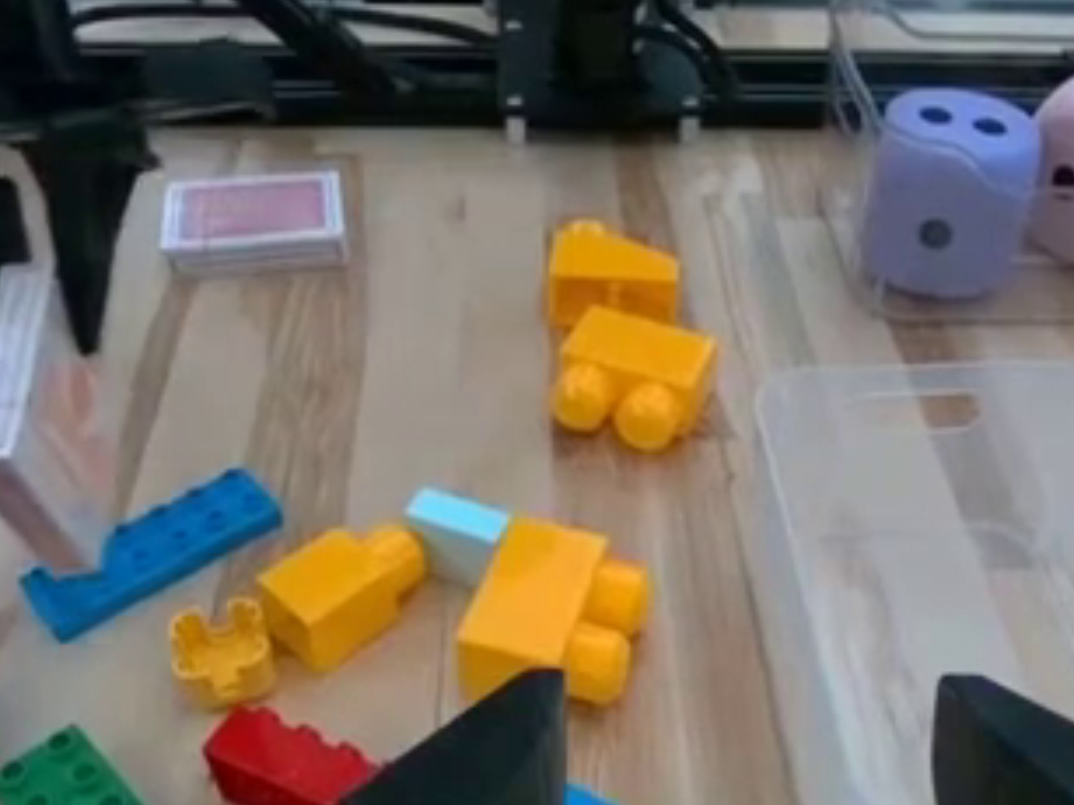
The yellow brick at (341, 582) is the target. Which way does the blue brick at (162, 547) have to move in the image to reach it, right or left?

Right

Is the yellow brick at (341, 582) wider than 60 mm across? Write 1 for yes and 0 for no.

0

